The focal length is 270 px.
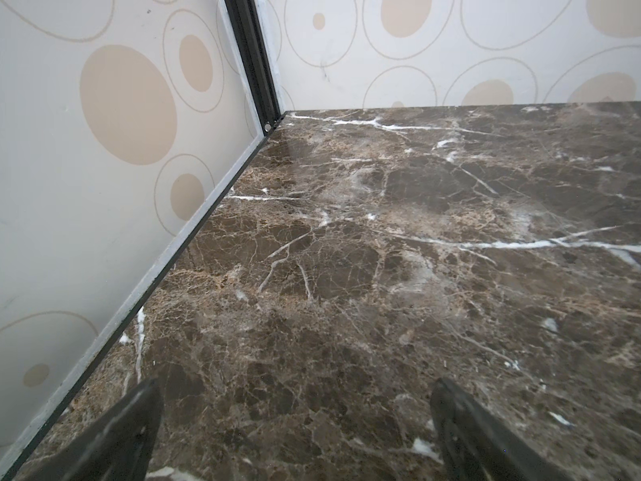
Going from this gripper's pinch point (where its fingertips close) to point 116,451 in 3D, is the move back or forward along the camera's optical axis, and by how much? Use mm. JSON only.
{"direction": "back", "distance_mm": 28}

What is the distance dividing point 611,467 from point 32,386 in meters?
0.387

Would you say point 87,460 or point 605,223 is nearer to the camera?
point 87,460

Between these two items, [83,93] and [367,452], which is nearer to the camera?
[367,452]

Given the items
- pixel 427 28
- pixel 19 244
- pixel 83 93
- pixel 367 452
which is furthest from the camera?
pixel 427 28

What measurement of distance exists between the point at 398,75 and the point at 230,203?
29.0 cm

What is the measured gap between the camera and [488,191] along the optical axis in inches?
9.92

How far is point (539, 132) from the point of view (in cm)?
29.5

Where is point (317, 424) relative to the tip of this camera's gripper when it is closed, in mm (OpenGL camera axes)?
(6, -48, -59)

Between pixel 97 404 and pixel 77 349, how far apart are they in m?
0.103

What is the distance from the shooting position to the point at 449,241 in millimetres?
224

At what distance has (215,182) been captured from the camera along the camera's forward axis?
0.391 metres

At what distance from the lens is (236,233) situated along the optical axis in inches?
10.40

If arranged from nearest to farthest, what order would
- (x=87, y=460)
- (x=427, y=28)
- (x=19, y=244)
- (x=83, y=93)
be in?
1. (x=87, y=460)
2. (x=19, y=244)
3. (x=83, y=93)
4. (x=427, y=28)

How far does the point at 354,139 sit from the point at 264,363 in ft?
0.876

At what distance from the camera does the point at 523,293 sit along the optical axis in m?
0.189

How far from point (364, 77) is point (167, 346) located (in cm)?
40.5

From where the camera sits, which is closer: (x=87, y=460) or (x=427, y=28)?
(x=87, y=460)

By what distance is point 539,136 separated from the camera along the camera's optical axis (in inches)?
11.48

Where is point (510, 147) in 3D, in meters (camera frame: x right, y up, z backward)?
(0.187, 0.086, -0.286)

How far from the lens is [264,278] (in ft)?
0.734

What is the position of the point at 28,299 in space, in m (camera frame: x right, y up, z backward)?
(-0.240, -0.045, -0.200)

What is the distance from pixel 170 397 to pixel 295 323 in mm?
95

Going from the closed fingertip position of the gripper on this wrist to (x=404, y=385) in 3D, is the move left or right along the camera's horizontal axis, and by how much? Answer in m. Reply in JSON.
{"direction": "right", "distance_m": 0.057}

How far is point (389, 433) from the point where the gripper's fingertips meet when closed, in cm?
8.4

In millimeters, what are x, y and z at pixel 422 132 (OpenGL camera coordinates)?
(118, 119, -328)

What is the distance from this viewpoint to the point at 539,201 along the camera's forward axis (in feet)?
0.777
